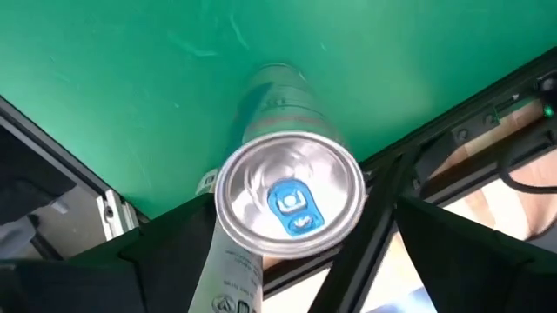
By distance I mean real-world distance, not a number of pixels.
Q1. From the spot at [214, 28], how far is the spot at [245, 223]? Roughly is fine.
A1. Around 15cm

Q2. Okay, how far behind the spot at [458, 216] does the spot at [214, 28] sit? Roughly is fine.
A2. Around 11cm

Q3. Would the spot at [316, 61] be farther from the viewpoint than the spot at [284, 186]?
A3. Yep

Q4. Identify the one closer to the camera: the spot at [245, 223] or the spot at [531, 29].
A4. The spot at [245, 223]

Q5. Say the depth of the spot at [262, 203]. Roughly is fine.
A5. Around 10cm

